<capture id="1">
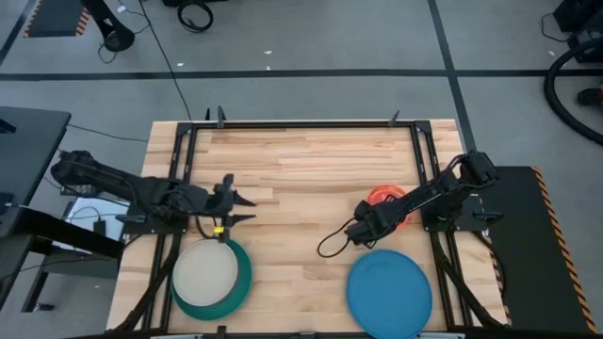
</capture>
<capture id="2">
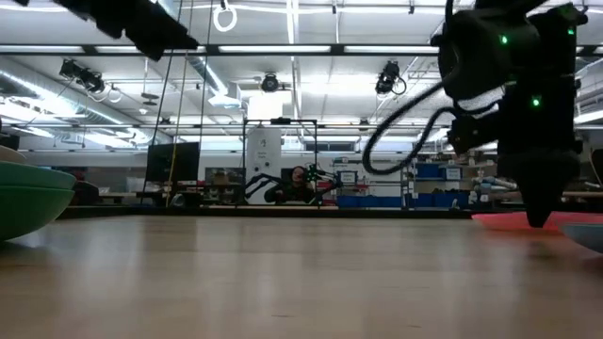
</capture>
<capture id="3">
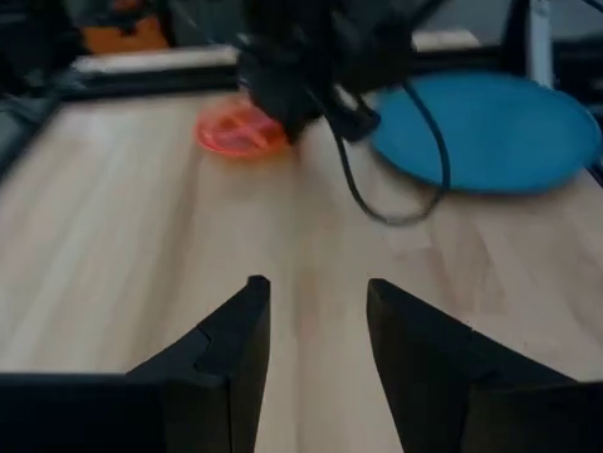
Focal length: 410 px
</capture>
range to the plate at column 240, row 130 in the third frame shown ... 53.8 cm
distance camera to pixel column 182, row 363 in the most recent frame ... 6.1 cm
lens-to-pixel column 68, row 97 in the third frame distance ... 66.3 cm
